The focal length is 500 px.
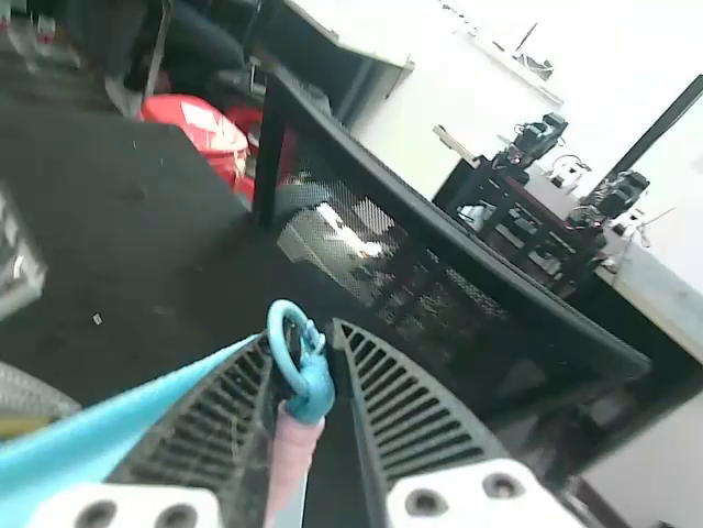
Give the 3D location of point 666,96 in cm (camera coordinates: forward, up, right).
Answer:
(183.5, 60.5, 118.0)

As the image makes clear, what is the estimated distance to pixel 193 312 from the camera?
0.498m

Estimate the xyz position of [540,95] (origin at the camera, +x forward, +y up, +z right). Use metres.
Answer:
(2.168, 0.717, 0.847)

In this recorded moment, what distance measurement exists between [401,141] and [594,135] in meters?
0.940

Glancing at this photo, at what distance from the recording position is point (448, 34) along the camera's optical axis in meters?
2.374

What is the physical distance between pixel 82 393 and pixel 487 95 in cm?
228.8

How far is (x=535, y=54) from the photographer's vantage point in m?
2.181

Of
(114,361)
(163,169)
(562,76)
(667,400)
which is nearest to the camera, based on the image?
(114,361)

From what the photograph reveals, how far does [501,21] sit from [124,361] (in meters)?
2.342

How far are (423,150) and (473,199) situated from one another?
48.49 inches

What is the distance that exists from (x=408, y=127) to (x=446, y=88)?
27.0 cm

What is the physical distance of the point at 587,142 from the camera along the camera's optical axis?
2025mm

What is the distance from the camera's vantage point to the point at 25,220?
48.7cm

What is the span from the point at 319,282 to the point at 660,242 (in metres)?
1.529

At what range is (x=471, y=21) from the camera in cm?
232.4

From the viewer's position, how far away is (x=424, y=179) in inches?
99.94

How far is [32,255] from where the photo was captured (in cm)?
45.6

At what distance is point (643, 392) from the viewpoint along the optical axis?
127.1cm

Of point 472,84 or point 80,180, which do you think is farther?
point 472,84

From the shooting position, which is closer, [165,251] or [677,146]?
[165,251]

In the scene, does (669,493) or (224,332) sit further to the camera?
(669,493)

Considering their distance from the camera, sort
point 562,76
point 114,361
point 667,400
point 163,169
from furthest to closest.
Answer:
point 562,76 > point 667,400 > point 163,169 > point 114,361

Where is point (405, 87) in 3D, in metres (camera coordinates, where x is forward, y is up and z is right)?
(2.558, 0.888, 0.309)
